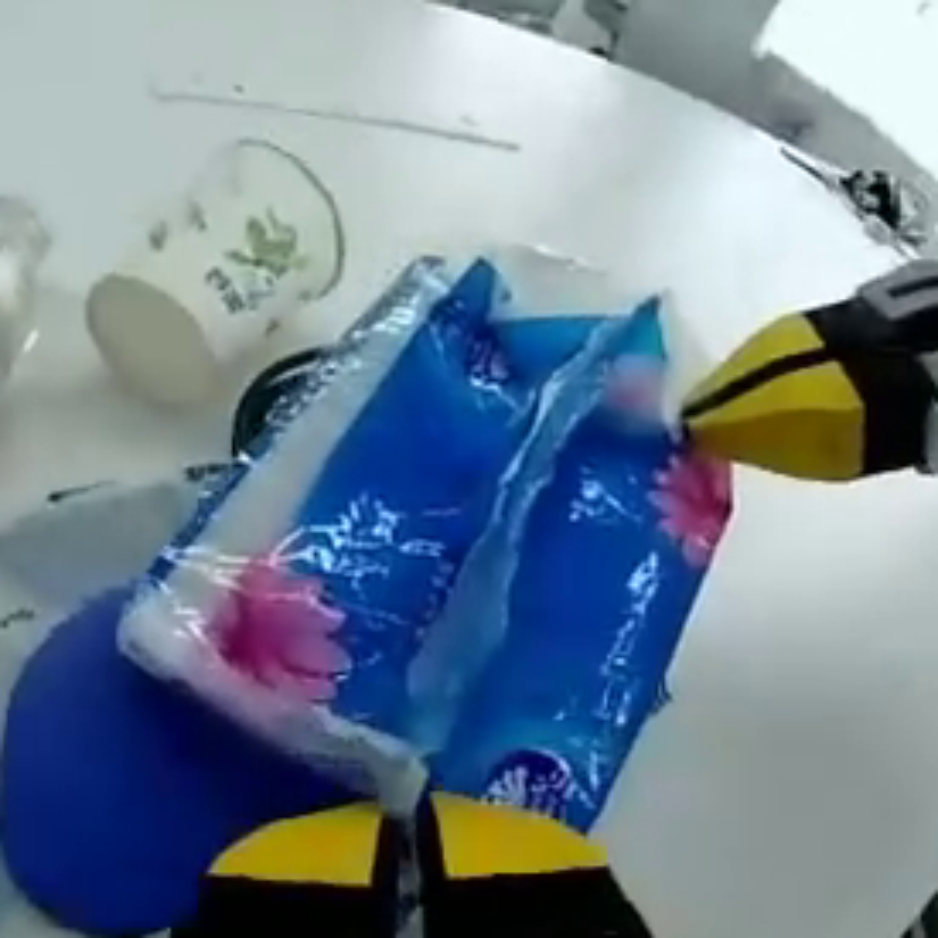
In a horizontally flipped copy of this photo, which side would the blue flowered tissue pack located at <438, 584> be on compared with the paper cup located at <247, 250>, left or right? Return JSON. -> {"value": "left"}
Could the gripper sweep through the whole right half of the photo and hit the paper cup located at <247, 250>? Return JSON. -> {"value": "no"}
